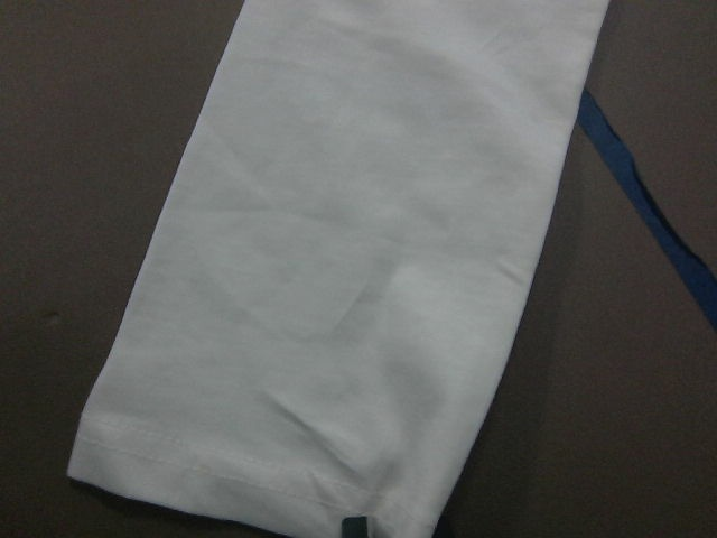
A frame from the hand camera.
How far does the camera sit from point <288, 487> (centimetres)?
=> 15.4 cm
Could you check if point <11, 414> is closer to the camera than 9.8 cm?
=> no
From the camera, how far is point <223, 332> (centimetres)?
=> 16.8 cm
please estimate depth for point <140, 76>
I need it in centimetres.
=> 19.5 cm
